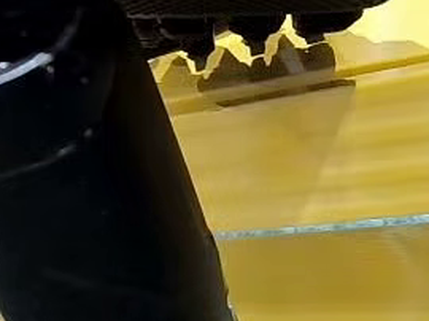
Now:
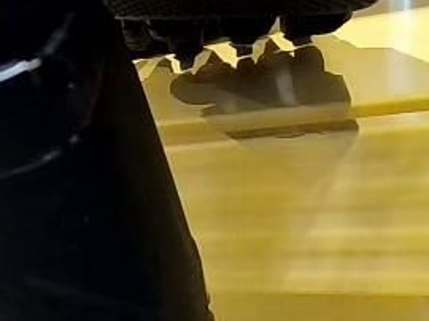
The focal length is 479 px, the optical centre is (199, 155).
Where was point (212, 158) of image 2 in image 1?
hidden
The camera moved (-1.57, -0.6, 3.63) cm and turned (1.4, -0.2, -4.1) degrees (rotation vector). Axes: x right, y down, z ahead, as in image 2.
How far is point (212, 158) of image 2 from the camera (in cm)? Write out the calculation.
Match in image 1: hidden, so can't triangulate
Estimated depth ≈ 11.0 cm
